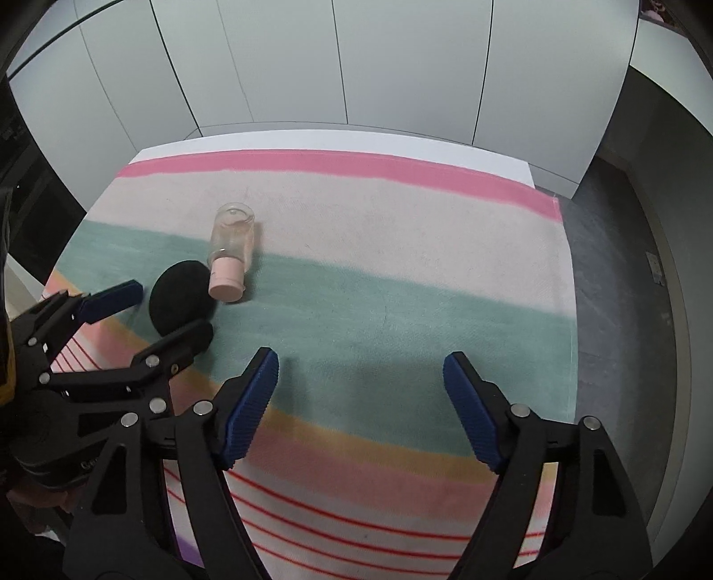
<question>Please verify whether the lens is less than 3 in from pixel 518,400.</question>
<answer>no</answer>
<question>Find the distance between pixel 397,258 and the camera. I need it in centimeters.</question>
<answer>15.9 cm</answer>
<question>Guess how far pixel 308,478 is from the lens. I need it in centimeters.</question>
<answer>10.3 cm</answer>
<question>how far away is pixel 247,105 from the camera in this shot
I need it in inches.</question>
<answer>38.0 in</answer>
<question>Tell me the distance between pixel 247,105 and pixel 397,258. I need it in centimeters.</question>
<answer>122.1 cm</answer>
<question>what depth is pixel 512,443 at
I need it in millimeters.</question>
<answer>61 mm</answer>
